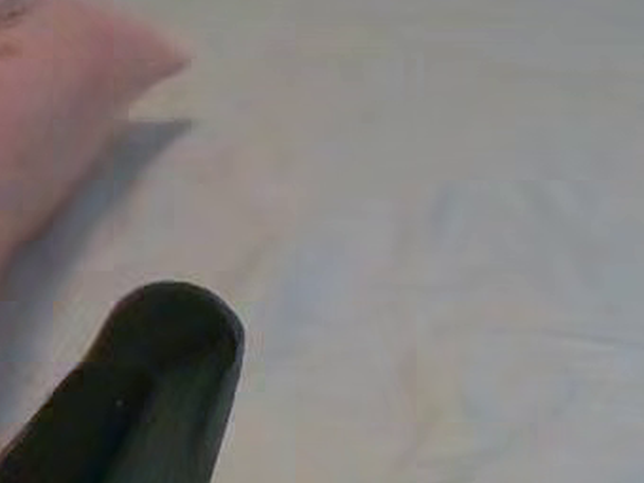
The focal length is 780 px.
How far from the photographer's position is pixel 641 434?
323 mm

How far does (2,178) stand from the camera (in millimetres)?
345

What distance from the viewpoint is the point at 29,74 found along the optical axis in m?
0.392

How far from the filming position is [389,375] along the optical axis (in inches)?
14.21

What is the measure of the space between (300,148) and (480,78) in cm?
20.1

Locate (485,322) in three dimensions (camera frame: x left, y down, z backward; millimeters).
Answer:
(-84, 42, -390)

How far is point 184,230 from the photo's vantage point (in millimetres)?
472

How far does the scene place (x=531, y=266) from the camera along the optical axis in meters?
0.431

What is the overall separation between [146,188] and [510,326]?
254 millimetres

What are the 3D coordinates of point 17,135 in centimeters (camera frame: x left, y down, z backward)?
(13.3, -4.6, -36.5)

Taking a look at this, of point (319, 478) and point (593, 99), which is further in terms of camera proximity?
point (593, 99)

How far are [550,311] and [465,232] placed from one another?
0.085 metres

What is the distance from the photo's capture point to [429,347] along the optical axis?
0.376m

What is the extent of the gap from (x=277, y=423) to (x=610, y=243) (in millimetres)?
233

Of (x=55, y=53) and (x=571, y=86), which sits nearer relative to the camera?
(x=55, y=53)

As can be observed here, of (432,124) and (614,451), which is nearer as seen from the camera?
(614,451)

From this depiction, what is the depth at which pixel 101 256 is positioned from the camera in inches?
17.78

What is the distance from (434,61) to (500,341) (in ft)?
1.266

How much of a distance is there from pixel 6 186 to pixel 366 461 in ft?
0.626

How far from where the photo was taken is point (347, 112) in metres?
0.607

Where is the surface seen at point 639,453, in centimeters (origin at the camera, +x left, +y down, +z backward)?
(-13.6, 9.2, -31.6)
